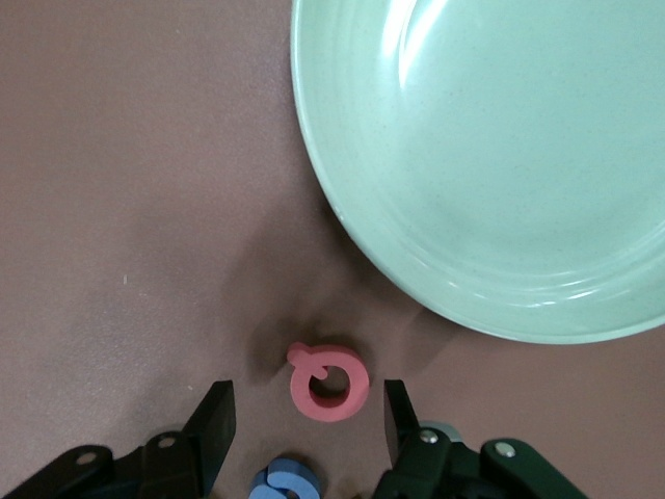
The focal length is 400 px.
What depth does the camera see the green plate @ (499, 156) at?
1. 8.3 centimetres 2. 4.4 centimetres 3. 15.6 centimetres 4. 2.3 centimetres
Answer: 3
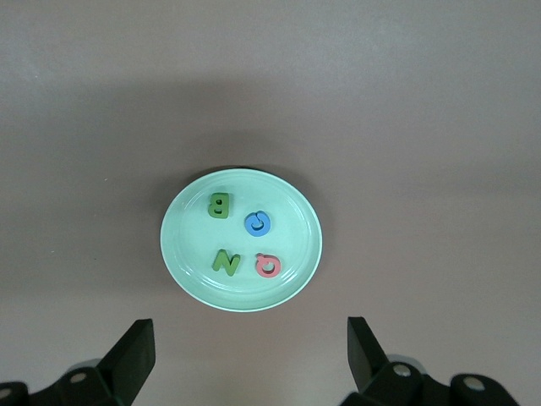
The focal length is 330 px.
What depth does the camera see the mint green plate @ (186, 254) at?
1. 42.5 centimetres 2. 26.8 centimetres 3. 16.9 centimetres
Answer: 1
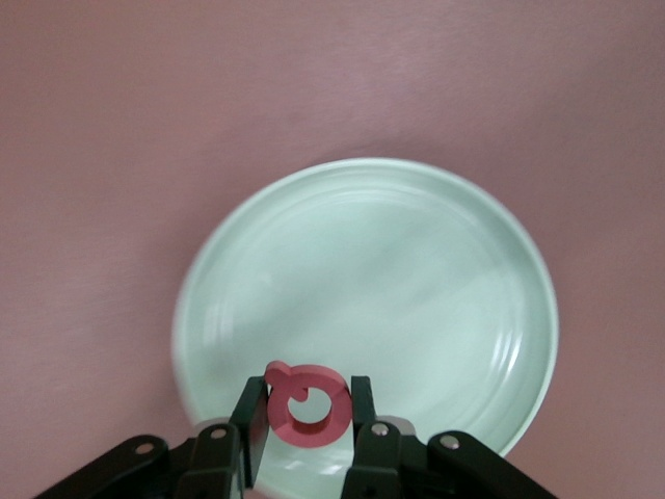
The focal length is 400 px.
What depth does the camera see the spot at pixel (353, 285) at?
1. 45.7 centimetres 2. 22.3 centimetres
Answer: 2
